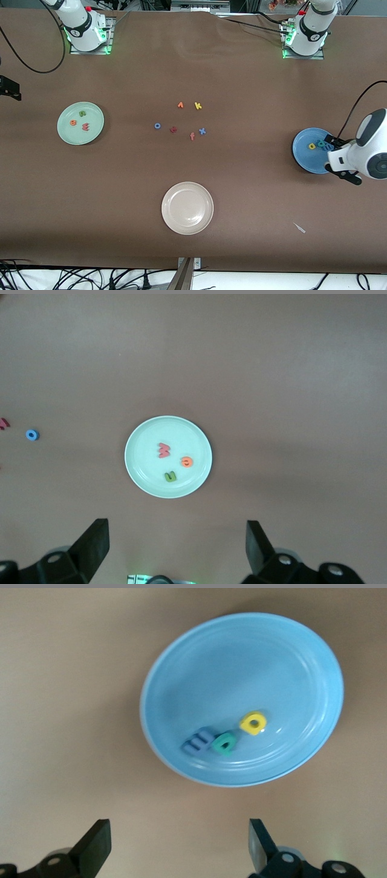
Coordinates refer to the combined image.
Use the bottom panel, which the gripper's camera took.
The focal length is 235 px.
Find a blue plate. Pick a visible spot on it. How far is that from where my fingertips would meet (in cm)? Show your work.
Where the fingertips would meet: pixel (180, 823), depth ≈ 16.4 cm
Blue plate: pixel (302, 654), depth ≈ 21.1 cm
Ahead = object depth − fingertip depth = 21.1 − 16.4 = 4.7 cm
Right of the fingertips ≈ 10.7 cm
Down from the fingertips ≈ -13.6 cm
Straight-line distance = √(ahead² + right² + down²) = √(4.7² + 10.7² + (-13.6)²) = 17.9 cm
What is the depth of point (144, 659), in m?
0.23
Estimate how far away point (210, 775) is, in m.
0.29
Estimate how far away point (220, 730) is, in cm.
26.5
